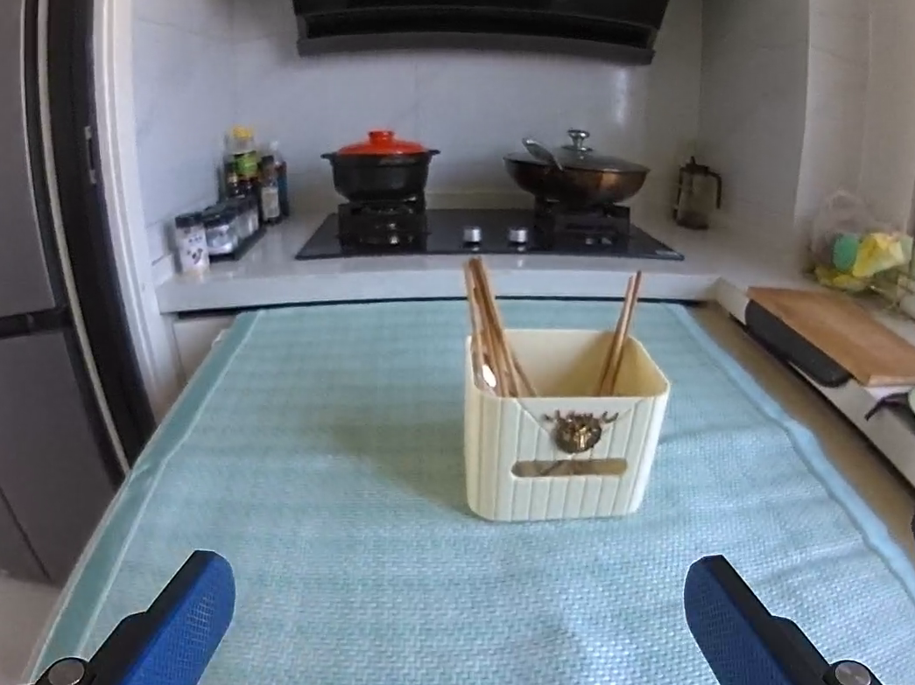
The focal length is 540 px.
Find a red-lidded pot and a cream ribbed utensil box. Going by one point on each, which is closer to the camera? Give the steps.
Red-lidded pot: at (384, 166), depth ≈ 100.7 cm
Cream ribbed utensil box: at (559, 454), depth ≈ 42.6 cm
Compare the depths: 42.6 < 100.7
Closer: cream ribbed utensil box
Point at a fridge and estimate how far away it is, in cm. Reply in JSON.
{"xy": [15, 182], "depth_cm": 66.0}
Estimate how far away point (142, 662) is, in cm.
7.0
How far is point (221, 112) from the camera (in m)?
1.103
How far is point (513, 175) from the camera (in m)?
1.102
